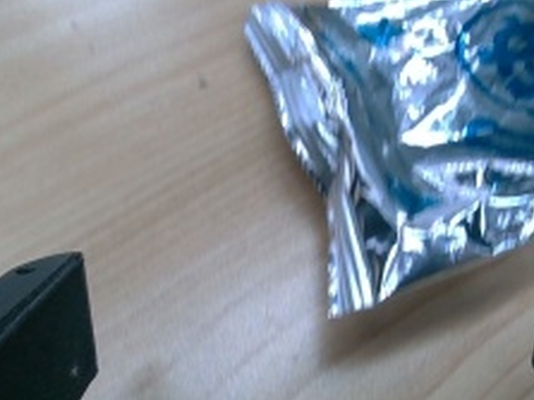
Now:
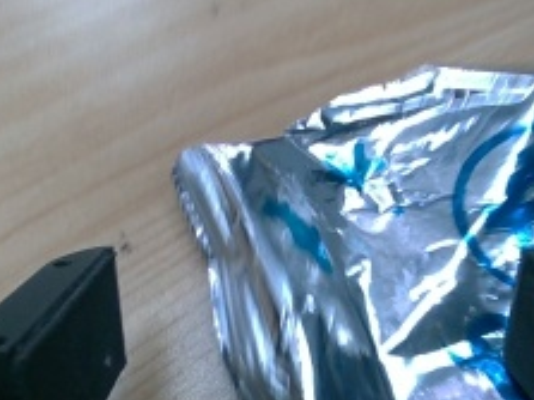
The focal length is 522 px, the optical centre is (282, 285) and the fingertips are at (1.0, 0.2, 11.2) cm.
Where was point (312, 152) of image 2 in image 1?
[349, 19]
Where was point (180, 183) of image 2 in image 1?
[250, 31]
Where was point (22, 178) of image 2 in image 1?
[119, 37]
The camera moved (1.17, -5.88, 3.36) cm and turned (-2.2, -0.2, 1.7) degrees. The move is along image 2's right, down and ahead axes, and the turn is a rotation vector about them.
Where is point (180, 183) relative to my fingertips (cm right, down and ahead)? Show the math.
Same point in image 1: (250, 31)
Lens distortion: small
With the camera's turn undone = (250, 31) rotated by (2.2, 0.2, -1.7) degrees = (243, 7)
Shift in y = 7 - 183 = -176 px
Pixels from centre = 7 - 285 = -278 px
Depth = (focal length · move down - pixels from centre · move ahead) / shift = (522 · (-5.88) - (-278) · 3.36) / (-176) = (-3069.36 - (-934.08)) / (-176) = -2135.28 / (-176) = 12.1 cm
Right of the camera = (x - centre x) · depth / focal length = (180 - 282) · 12.1 / 522 = -2.4 cm
Down from the camera = (y - centre y) · depth / focal length = (183 - 285) · 12.1 / 522 = -2.4 cm
From the fingertips = (right, down, depth) - fingertips = (-2.4, -2.4, 12.1) - (1.0, 0.2, 11.2) = (-3.4, -2.6, 0.9) cm
Between the fingers? no
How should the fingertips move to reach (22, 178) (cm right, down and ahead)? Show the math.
Same point in image 1: (119, 37)
Lens distortion: small
With the camera's turn undone = (119, 37) rotated by (2.2, 0.2, -1.7) degrees = (110, 17)
Shift in y = 17 - 178 = -161 px
Pixels from centre = 17 - 285 = -268 px
Depth = (focal length · move down - pixels from centre · move ahead) / shift = (522 · (-5.88) - (-268) · 3.36) / (-161) = (-3069.36 - (-900.48)) / (-161) = -2168.88 / (-161) = 13.5 cm
Right of the camera = (x - centre x) · depth / focal length = (22 - 282) · 13.5 / 522 = -6.7 cm
Down from the camera = (y - centre y) · depth / focal length = (178 - 285) · 13.5 / 522 = -2.8 cm
From the fingertips = (right, down, depth) - fingertips = (-6.7, -2.8, 13.5) - (1.0, 0.2, 11.2) = (-7.7, -3.0, 2.3) cm
Between the fingers? no
